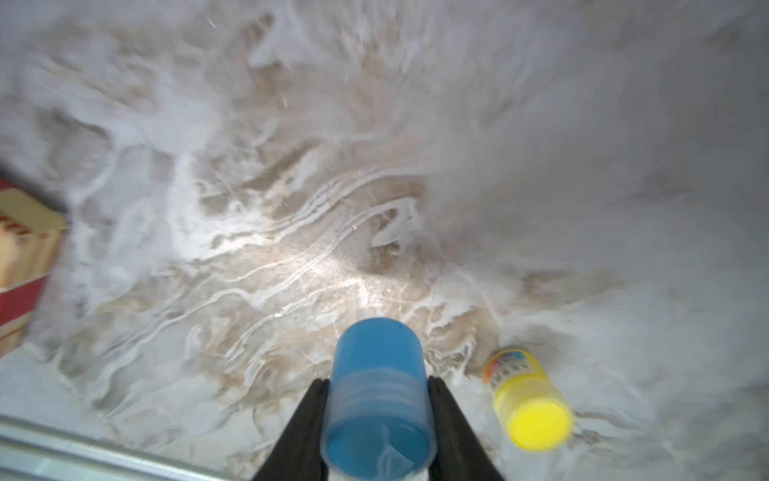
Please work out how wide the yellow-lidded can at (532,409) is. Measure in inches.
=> 1.2 inches
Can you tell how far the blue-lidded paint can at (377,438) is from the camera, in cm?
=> 7.2 centimeters
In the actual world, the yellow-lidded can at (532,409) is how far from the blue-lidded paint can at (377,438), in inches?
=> 3.8 inches
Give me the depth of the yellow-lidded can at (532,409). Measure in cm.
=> 12.9 centimeters
